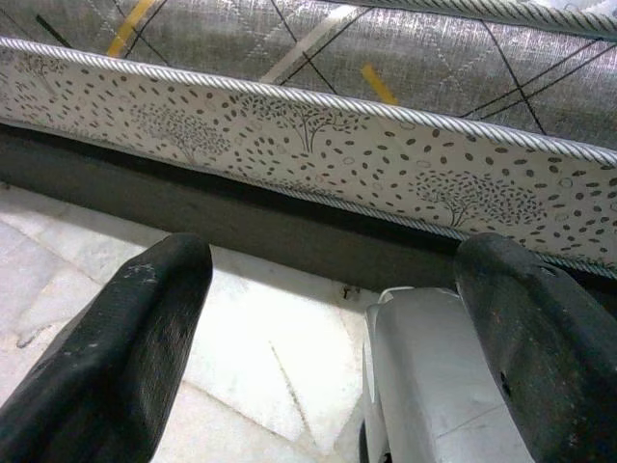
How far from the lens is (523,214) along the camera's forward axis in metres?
0.317

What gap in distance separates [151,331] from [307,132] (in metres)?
0.289

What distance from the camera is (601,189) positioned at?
0.863 feet

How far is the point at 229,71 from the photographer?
1.026ft

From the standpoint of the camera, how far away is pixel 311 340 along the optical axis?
54.5 cm

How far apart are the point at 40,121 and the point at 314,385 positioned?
495mm

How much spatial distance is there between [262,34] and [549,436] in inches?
11.52

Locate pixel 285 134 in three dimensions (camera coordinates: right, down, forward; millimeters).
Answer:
(-23, -87, 347)

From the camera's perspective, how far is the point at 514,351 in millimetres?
76

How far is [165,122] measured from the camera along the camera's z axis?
0.398m

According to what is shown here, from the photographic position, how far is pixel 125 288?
66 millimetres

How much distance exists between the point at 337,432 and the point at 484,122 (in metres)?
0.411

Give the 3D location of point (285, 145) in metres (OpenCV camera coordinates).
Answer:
(-0.024, -0.081, 0.361)

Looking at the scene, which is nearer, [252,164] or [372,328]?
[372,328]

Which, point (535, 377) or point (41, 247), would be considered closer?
point (535, 377)

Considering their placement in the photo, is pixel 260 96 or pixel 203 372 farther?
pixel 203 372

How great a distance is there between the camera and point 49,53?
35.9 cm

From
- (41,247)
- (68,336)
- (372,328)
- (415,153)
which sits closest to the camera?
(68,336)

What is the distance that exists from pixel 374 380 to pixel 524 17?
0.225 meters

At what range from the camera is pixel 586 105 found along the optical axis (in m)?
0.228

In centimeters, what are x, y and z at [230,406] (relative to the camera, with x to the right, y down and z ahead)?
(-10.7, 23.1, 52.1)

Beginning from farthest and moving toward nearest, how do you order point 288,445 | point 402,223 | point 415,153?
point 288,445 → point 402,223 → point 415,153

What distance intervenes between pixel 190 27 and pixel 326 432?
0.471 m
